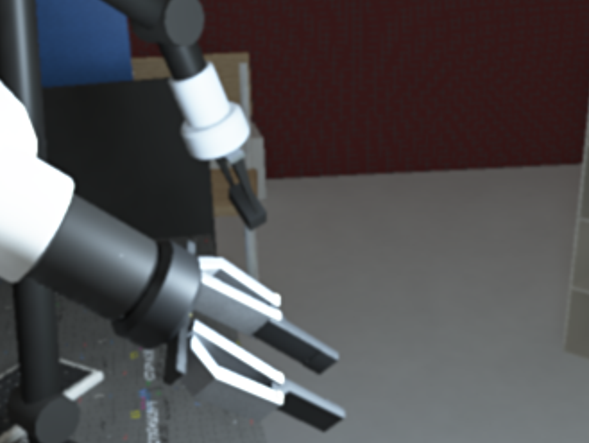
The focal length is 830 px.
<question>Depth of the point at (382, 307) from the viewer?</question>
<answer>Roughly 2.89 m</answer>
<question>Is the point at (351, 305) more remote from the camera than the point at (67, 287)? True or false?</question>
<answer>True</answer>
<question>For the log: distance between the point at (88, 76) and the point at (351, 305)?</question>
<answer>Roughly 1.28 m</answer>
